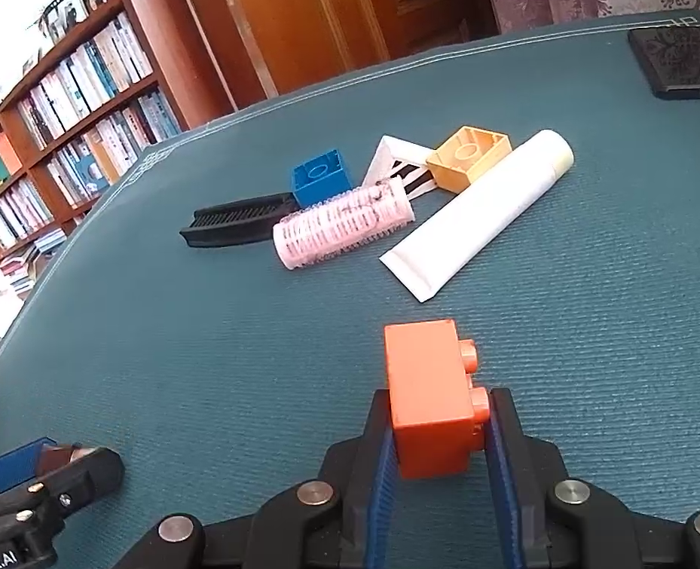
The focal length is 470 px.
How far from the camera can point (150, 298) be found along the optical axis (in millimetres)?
300

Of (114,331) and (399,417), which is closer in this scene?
(399,417)

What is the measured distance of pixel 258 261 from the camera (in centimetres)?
27.0

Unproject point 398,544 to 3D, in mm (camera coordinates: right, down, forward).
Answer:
(12, 78, 123)

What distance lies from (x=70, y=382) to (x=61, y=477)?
0.142 metres

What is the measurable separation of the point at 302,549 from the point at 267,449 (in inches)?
4.24

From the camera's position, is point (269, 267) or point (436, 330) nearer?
point (436, 330)

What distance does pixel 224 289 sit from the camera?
0.265 meters

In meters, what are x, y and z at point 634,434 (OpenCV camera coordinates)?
(0.082, 0.045, 0.113)

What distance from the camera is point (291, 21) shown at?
1.922 ft

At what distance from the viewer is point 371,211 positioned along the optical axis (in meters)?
0.221

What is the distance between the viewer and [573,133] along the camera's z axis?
240mm

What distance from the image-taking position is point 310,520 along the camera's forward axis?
0.241 feet

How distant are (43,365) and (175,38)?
109.9 cm

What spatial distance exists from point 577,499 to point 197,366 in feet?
0.638

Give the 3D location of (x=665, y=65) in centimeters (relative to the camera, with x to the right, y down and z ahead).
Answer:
(22.0, -16.2, 24.9)

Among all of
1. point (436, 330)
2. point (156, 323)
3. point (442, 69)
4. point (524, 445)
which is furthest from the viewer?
point (442, 69)

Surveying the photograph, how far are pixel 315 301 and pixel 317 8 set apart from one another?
1.861 feet

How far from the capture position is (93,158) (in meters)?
1.372

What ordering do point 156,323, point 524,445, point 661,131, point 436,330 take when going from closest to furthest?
point 524,445 → point 436,330 → point 661,131 → point 156,323

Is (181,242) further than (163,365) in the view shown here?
Yes

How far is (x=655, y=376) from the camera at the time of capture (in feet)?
0.398

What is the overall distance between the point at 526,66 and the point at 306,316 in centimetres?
29.2
